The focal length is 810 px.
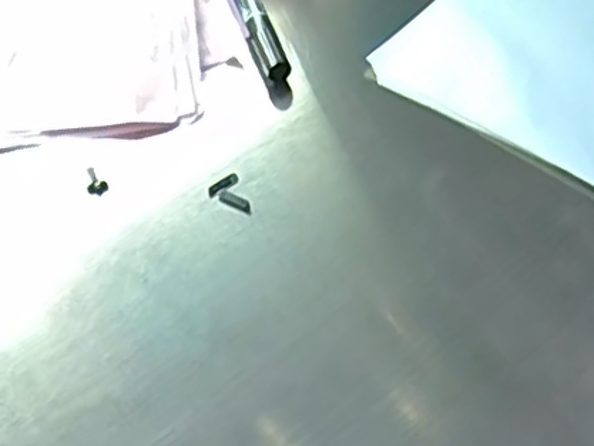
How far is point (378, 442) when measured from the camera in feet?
1.39

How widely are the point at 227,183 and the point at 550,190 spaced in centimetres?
20.7

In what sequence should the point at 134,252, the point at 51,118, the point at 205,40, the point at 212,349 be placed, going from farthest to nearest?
the point at 205,40 > the point at 51,118 > the point at 134,252 > the point at 212,349

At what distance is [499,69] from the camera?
597mm

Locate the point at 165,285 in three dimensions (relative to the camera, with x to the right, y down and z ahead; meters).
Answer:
(-0.076, 0.036, 0.466)

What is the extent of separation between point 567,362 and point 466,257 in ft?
0.26

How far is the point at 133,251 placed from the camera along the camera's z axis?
0.49 meters

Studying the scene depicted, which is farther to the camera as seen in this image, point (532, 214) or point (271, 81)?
point (271, 81)

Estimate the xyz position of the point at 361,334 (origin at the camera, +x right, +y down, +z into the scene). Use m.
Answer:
(0.035, 0.062, 0.458)

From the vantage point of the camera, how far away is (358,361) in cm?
44.8

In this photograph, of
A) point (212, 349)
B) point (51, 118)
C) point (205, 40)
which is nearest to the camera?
point (212, 349)

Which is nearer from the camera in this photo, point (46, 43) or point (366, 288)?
point (366, 288)

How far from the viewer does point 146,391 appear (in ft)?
1.40

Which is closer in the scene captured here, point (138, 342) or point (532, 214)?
point (138, 342)

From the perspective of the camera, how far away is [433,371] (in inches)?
17.84

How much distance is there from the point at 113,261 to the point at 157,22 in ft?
0.64

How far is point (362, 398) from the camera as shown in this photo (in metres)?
0.44

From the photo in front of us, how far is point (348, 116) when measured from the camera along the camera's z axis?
56.8cm

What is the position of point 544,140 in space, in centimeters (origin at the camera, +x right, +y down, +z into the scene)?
(16.5, -5.6, 55.8)

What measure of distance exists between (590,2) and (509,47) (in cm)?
8.1

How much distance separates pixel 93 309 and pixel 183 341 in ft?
0.18

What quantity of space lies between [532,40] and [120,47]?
0.30 m

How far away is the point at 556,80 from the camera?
23.20 inches
